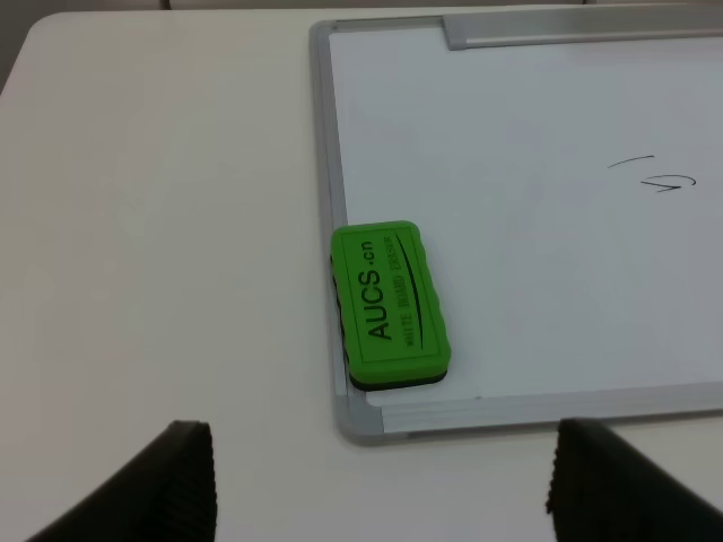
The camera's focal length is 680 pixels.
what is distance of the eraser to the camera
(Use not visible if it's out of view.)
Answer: 39.7 centimetres
